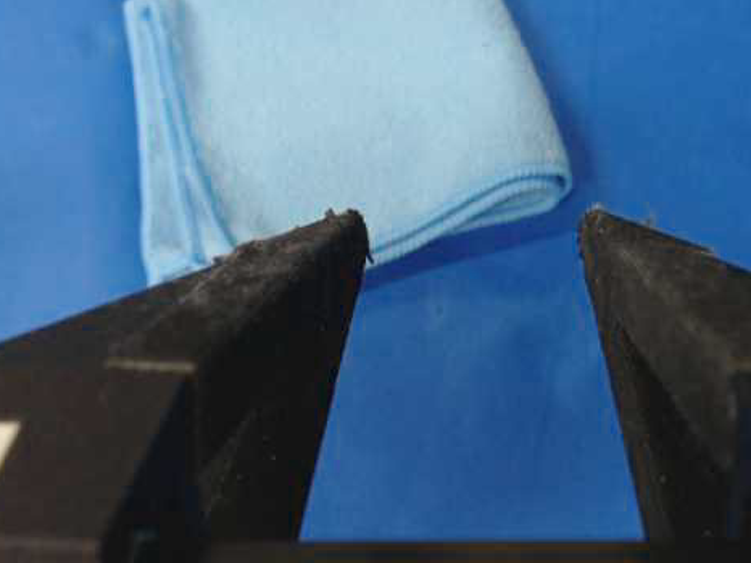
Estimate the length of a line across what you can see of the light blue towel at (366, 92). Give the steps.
True size ≈ 14.9 cm
Edges: (141, 164), (520, 44)
Size in pixels = √((520 - 141)² + (164 - 44)²) = 398 px
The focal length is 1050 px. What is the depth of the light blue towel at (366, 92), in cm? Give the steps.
Distance = focal length · true size / size in pixels = 1050 · 14.9 / 398 = 39.3 cm
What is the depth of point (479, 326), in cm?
35.8
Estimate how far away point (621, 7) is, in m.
0.43
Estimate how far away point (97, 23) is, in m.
0.44
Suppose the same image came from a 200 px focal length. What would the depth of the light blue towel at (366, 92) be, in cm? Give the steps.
Distance = focal length · true size / size in pixels = 200 · 14.9 / 398 = 7.5 cm
